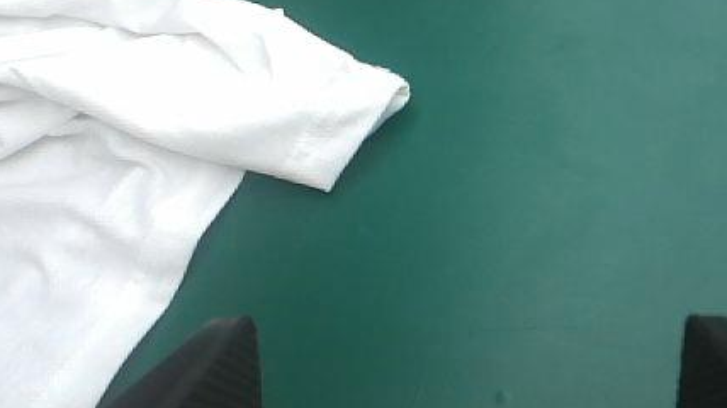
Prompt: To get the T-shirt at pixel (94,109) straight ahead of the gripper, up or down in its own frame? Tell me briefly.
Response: Go down.

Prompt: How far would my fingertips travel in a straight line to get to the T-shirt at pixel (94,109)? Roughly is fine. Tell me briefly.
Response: It's 305 millimeters.

